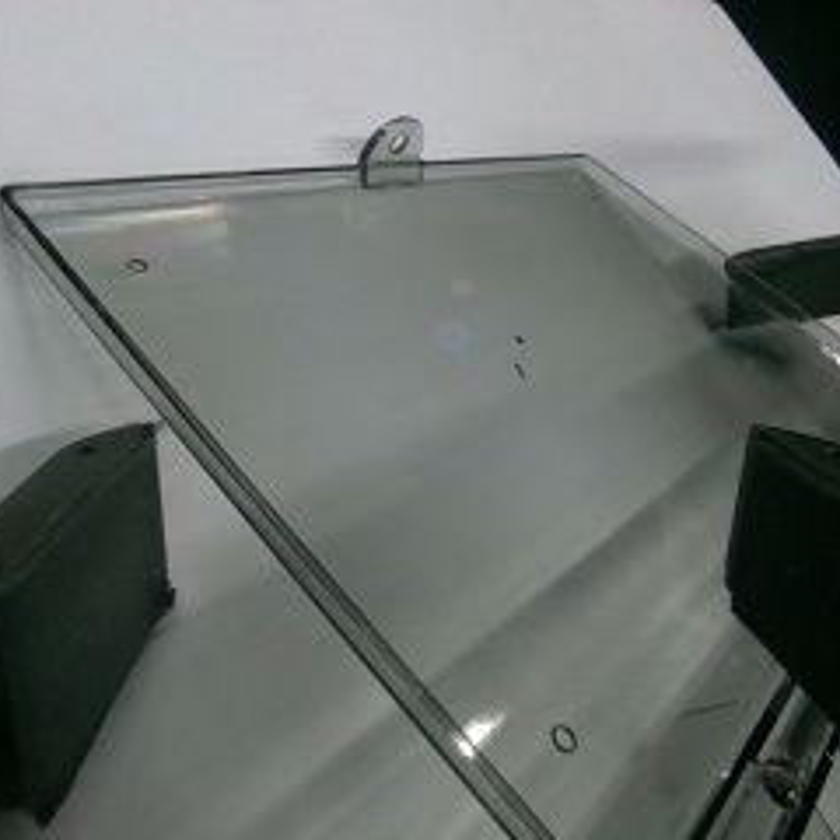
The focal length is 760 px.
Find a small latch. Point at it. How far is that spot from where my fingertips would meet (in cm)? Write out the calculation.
Where the fingertips would meet: pixel (446, 470), depth ≈ 11.4 cm
Small latch: pixel (390, 162), depth ≈ 17.8 cm
Forward = object depth − fingertip depth = 17.8 − 11.4 = 6.4 cm
Right of the fingertips ≈ -0.8 cm
Down from the fingertips ≈ -6.8 cm
Total distance = √(forward² + right² + down²) = √(6.4² + (-0.8)² + (-6.8)²) = 9.4 cm
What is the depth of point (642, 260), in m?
0.235
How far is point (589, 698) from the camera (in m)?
0.137
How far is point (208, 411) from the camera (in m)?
0.121
